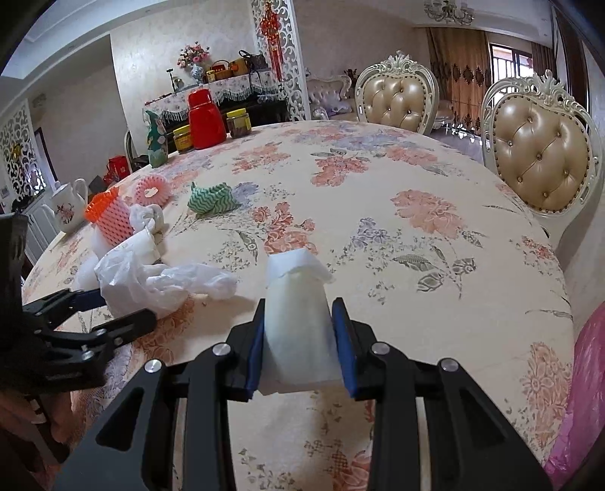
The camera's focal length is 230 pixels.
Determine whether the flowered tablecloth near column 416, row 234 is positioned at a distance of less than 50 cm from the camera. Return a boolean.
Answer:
true
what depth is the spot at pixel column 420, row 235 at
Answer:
23.1 cm
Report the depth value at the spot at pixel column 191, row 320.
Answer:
18.5 cm
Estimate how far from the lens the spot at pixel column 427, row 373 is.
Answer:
6.6 cm
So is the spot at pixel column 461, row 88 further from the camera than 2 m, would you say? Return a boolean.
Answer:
true
